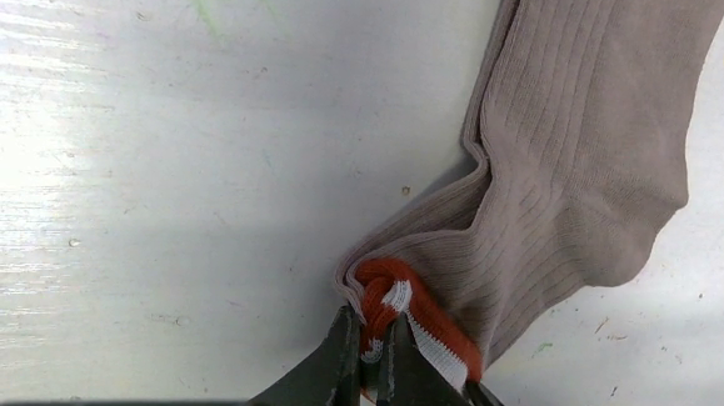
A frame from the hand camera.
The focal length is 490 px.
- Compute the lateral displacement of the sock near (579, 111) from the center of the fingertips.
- It's 64 millimeters right.
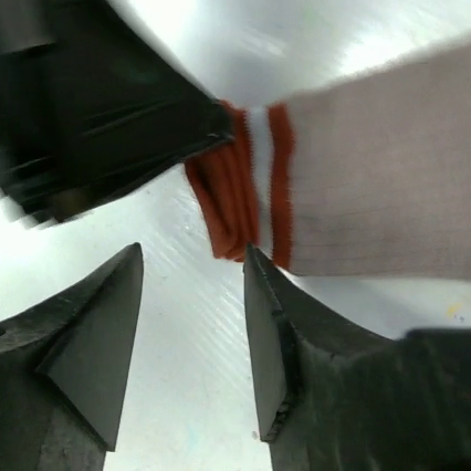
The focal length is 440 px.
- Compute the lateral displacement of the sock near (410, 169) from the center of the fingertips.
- It's 82 millimeters right.
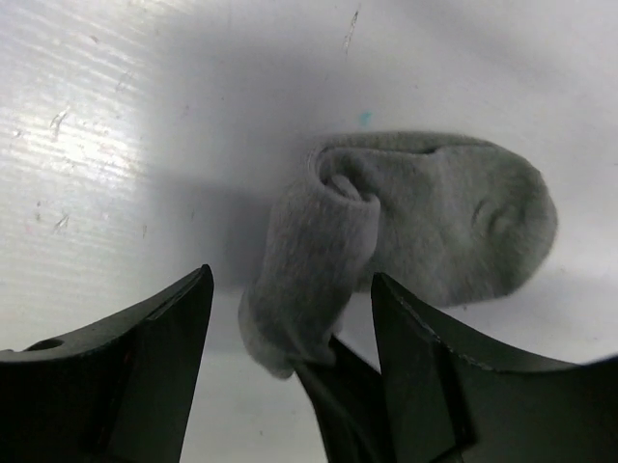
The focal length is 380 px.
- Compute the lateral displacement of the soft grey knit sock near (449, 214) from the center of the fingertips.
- It's 70 millimeters right.
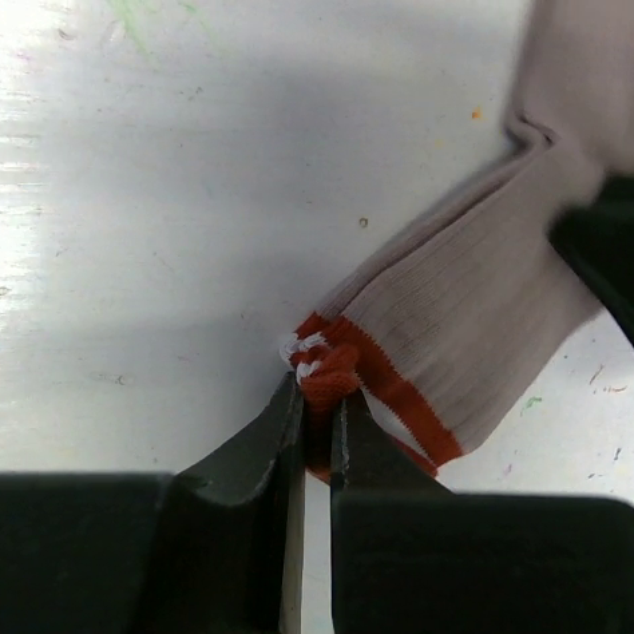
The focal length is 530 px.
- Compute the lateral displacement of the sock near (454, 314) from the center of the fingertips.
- It's 39 millimeters right.
